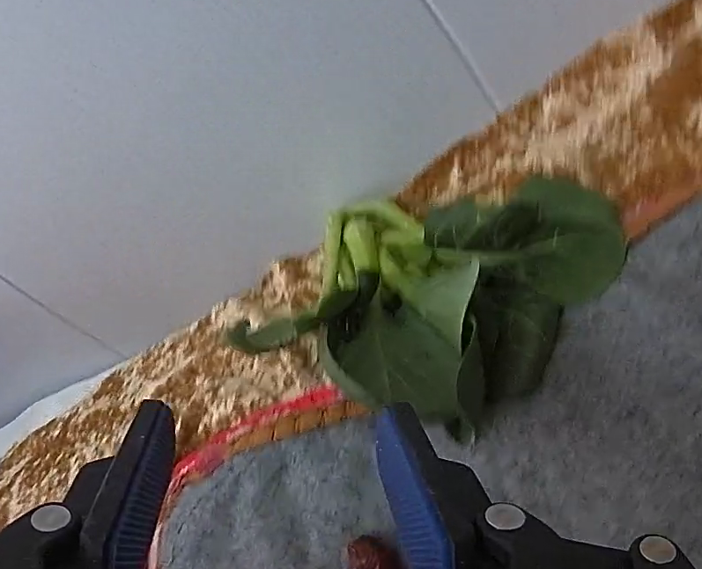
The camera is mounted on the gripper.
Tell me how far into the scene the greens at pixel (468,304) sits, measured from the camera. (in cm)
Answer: about 20.7 cm
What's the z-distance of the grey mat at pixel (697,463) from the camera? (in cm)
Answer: about 16.6 cm
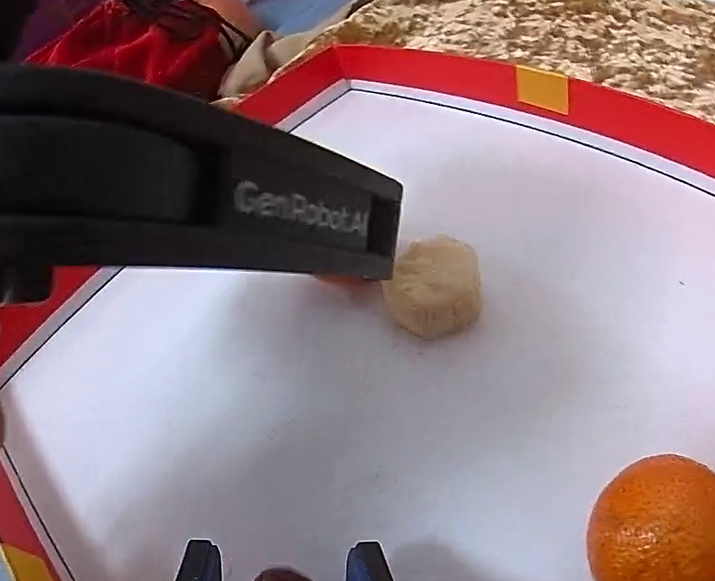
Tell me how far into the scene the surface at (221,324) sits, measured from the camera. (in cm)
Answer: about 20.2 cm
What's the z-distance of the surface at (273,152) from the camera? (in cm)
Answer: about 6.5 cm
